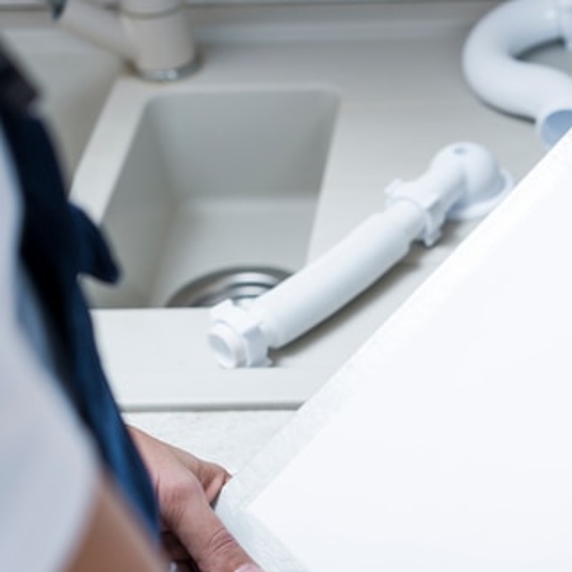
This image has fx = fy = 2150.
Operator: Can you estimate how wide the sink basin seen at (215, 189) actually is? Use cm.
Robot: 16 cm.
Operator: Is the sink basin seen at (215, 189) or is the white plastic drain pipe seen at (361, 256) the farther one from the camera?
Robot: The sink basin.
